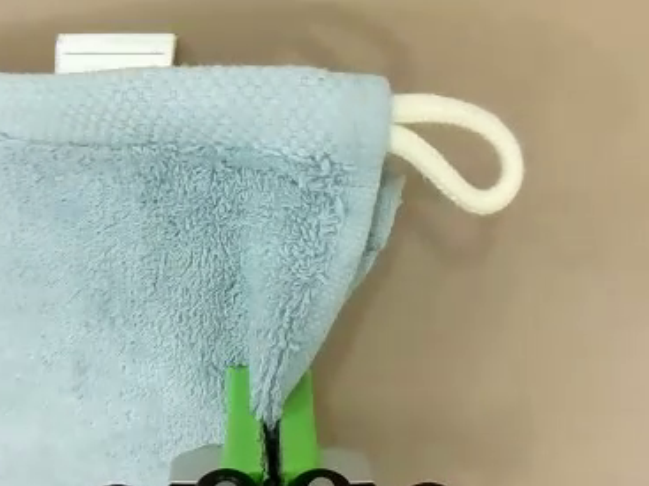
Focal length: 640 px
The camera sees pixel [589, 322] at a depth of 7.0 inches.
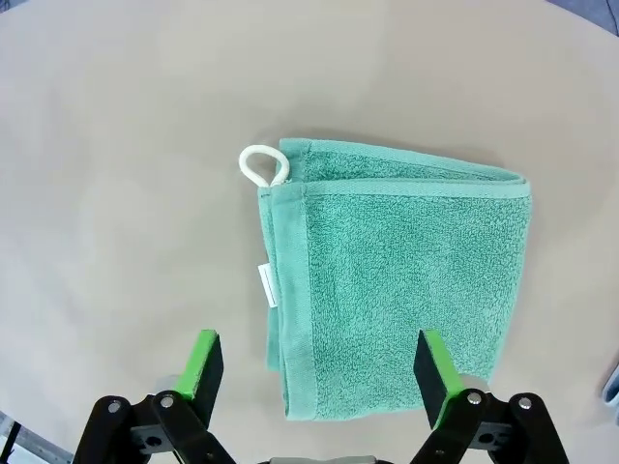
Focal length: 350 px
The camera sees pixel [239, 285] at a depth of 10.0 inches.
